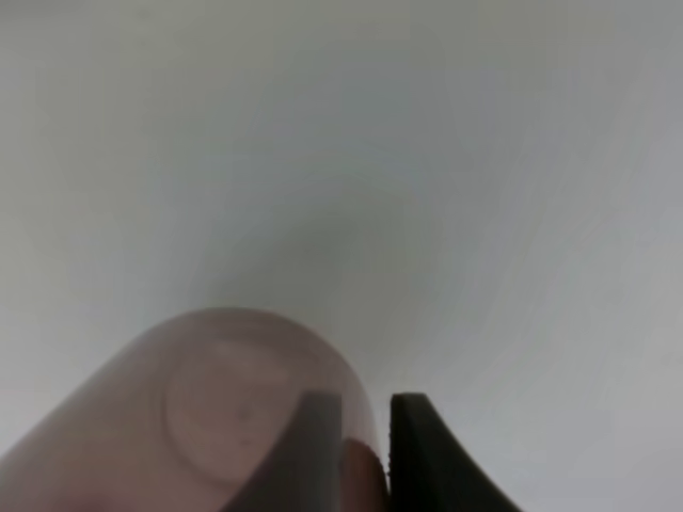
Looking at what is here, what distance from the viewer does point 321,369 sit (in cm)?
19.3

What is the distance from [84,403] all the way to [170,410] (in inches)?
1.00

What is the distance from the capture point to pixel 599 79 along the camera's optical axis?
180 millimetres

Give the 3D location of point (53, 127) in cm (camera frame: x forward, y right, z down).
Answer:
(18.4, -8.3, -3.8)

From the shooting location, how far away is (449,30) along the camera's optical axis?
17.8cm

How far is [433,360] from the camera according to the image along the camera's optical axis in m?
0.194

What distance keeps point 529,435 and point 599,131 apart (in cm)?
9.2

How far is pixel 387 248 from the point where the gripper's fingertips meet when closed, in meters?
0.074

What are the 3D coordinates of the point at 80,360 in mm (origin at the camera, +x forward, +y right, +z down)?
(194, -79, 30)

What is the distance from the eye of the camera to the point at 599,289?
0.190 meters

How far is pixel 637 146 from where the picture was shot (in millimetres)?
183

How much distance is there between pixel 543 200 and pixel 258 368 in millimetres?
96

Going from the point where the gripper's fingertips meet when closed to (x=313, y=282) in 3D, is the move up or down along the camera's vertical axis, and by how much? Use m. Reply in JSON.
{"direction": "up", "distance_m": 0.024}

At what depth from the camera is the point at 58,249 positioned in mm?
189

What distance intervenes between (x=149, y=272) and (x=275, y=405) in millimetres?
54

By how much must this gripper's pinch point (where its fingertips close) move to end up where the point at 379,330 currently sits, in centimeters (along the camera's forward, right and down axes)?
(6.9, 0.6, -0.9)

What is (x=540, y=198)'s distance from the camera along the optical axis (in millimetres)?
186

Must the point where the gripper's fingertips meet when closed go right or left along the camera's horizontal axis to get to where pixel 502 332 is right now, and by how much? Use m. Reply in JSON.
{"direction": "right", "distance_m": 0.043}

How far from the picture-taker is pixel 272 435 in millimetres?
187

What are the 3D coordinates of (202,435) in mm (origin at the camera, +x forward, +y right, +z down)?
(187, -42, 50)

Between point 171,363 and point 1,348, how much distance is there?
2.02 inches

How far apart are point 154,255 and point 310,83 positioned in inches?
2.64
